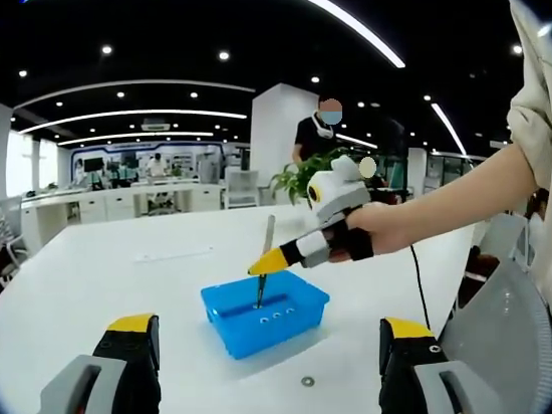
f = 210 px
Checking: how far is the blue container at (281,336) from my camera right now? 0.25 metres
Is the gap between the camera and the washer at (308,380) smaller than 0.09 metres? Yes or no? No
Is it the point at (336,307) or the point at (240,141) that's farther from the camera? The point at (240,141)
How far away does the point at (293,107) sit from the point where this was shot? 3.36 metres
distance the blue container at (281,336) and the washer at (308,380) 0.08 metres
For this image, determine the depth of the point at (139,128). 4.55 metres
